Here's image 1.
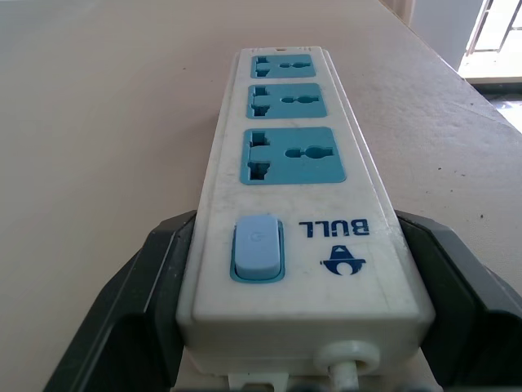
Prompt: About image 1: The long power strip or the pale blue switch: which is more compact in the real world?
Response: The pale blue switch.

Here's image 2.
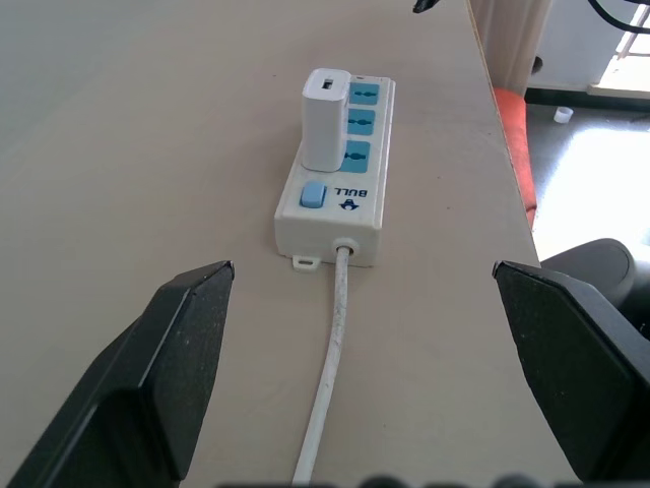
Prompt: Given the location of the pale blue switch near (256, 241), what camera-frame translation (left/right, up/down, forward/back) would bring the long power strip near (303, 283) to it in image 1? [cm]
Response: Left by 1.0 centimetres, up by 0.9 centimetres, forward by 0.5 centimetres.

